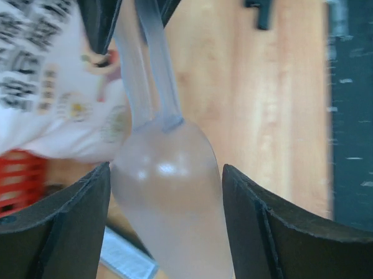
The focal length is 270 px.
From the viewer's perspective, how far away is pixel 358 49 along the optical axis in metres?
0.39

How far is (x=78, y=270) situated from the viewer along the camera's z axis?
0.09 m

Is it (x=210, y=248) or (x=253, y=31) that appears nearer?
(x=210, y=248)

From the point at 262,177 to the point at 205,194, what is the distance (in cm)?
25.2

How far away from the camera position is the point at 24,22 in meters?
0.21

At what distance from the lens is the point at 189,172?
0.453 ft

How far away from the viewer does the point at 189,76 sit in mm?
402

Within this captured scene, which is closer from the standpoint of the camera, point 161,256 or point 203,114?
point 161,256

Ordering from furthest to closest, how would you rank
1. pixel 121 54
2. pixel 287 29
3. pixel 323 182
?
pixel 287 29 → pixel 323 182 → pixel 121 54

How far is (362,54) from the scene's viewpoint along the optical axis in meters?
0.38

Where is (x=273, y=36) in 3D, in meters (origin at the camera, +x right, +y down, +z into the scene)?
(0.127, -0.151, 0.400)

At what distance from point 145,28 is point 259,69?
0.28 metres

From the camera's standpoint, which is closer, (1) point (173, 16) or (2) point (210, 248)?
(2) point (210, 248)

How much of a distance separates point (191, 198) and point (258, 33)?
336 millimetres

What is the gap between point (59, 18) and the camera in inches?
9.20

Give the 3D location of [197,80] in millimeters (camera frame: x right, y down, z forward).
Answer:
(16, -87, 401)

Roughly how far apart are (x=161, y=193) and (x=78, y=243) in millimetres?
53

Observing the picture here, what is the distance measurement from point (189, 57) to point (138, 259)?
29.1 cm

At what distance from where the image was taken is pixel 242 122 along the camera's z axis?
1.276ft

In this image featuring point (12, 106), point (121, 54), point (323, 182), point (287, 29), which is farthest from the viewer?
point (287, 29)

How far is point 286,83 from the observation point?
0.39 meters

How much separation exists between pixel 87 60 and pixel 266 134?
0.831 feet

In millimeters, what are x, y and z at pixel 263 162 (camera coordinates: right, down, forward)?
(106, 32, 380)
